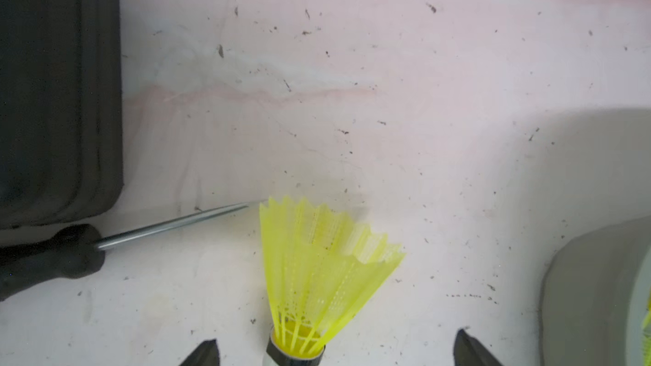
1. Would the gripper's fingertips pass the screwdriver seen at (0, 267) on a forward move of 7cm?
yes
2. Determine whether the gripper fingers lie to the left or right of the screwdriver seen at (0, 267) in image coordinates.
right
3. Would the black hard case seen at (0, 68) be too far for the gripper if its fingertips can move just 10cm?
yes
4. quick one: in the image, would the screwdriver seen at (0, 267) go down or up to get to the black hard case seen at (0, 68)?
up
